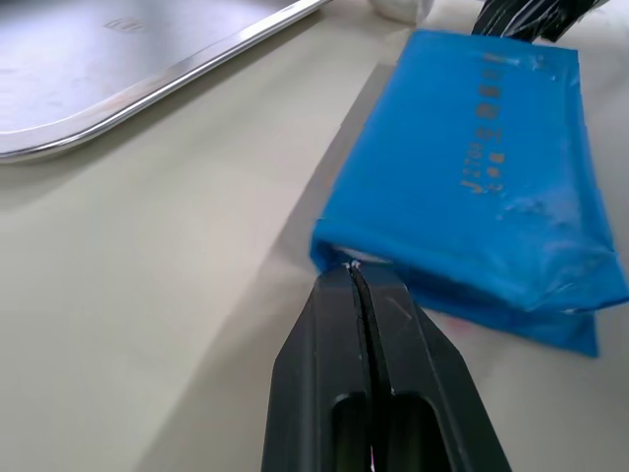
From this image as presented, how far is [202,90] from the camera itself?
19.0 centimetres

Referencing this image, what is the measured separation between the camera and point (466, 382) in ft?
0.202

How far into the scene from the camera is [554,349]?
112 mm

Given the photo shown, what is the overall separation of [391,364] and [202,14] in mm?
285

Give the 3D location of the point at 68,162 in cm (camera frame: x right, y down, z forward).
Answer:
(-9.2, -2.7, 14.3)

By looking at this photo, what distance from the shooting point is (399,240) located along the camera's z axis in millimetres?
102

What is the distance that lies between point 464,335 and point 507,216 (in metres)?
0.037

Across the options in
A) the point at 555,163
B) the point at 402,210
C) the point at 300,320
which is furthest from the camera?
the point at 555,163

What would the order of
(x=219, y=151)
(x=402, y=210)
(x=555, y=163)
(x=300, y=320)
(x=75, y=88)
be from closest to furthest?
(x=300, y=320)
(x=402, y=210)
(x=555, y=163)
(x=219, y=151)
(x=75, y=88)

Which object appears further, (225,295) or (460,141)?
(460,141)

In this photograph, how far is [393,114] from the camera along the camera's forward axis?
0.147 metres

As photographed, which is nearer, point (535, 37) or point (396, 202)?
point (396, 202)

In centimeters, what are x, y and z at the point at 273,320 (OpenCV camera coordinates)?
(-1.2, 2.4, 10.9)

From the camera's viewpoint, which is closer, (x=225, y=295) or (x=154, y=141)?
(x=225, y=295)

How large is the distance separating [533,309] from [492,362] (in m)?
0.022

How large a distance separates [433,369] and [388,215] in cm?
5.3

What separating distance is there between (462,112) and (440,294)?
3.20 inches

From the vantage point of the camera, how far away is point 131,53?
218mm

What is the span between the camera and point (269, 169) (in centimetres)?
15.2

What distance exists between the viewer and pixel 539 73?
17.6cm

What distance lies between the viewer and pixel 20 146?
125mm

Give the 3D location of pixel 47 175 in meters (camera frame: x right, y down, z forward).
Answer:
(-0.096, -0.021, 0.137)
